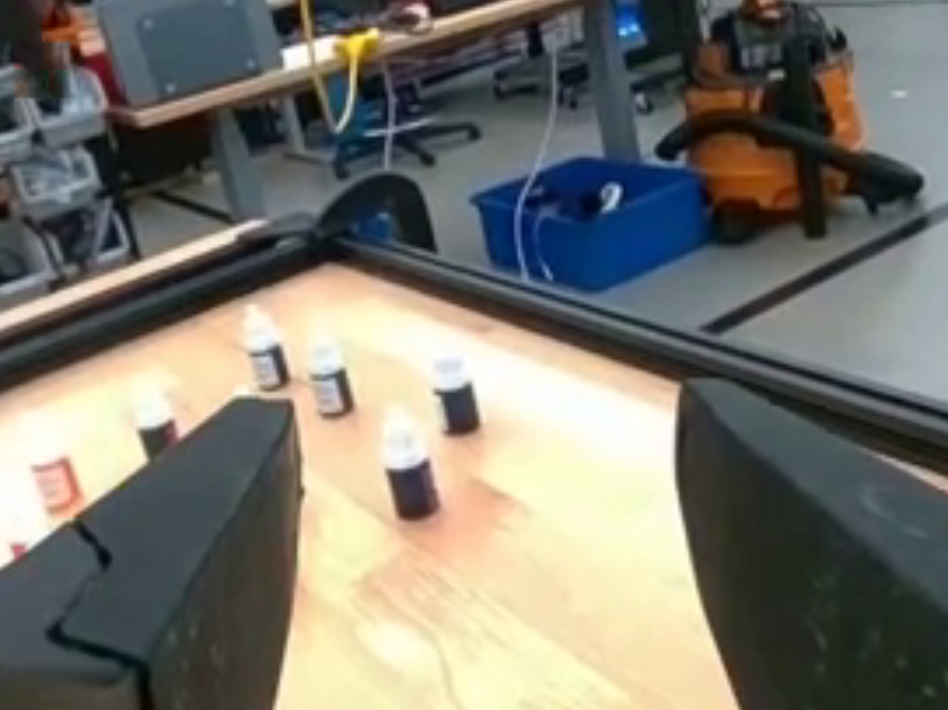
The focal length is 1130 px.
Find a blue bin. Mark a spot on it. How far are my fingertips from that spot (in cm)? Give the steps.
Where the fingertips would meet: at (493, 422), depth ≈ 10.9 cm
Blue bin: at (599, 253), depth ≈ 282.5 cm
Ahead = object depth - fingertip depth = 282.5 - 10.9 = 271.6 cm
Right of the fingertips ≈ 52.9 cm
Down from the fingertips ≈ 4.0 cm
Total distance = √(ahead² + right² + down²) = √(271.6² + 52.9² + 4.0²) = 276.7 cm
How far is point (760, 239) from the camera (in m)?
2.958
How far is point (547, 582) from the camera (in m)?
0.414
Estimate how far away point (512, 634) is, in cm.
38.8
